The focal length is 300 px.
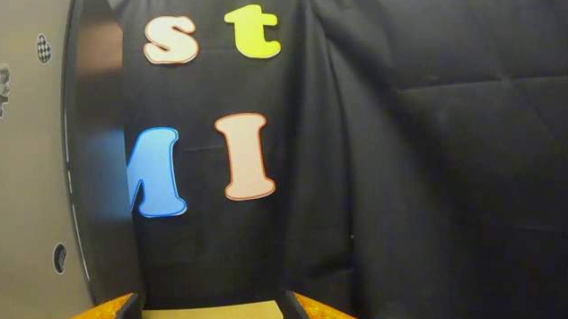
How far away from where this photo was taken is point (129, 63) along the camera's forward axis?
0.769 meters

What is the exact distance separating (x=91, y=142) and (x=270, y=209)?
59.3 cm

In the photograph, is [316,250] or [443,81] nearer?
[443,81]

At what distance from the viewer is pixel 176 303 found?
74.2 centimetres

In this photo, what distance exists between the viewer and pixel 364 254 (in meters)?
0.774

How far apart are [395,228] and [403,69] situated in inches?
19.12

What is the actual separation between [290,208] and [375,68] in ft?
1.806

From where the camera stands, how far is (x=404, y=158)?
73.2 centimetres

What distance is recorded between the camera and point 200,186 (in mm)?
806

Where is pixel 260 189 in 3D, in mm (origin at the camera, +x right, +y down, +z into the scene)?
(-70, 103, 866)

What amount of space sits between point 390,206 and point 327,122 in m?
0.353

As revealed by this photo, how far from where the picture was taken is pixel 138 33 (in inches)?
31.27

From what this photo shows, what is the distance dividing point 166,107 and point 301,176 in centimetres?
47.9

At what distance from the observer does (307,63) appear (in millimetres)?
941

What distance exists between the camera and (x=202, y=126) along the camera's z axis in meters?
0.830

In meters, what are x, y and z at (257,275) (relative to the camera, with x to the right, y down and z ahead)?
(-0.071, 0.415, 0.841)

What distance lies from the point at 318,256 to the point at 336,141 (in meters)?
0.407

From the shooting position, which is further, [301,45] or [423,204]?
[301,45]

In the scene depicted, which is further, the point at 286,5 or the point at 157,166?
the point at 286,5

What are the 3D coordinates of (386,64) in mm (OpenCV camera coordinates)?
(313, -314, 769)

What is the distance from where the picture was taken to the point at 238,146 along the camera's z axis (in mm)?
859
